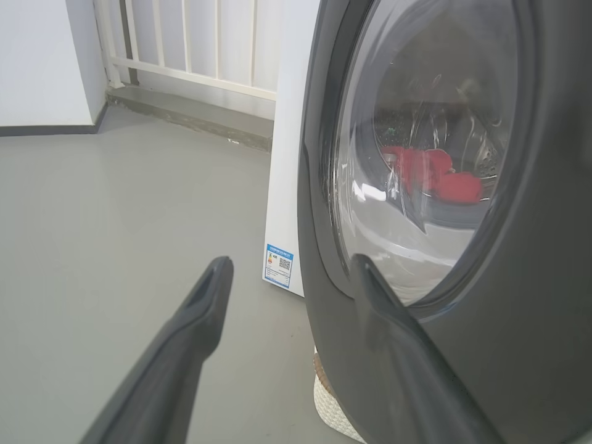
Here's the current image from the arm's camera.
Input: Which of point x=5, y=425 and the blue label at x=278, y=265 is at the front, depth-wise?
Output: Point x=5, y=425.
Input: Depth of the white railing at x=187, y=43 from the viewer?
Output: 117.4cm.
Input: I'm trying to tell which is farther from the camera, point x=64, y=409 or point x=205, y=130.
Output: Point x=205, y=130.
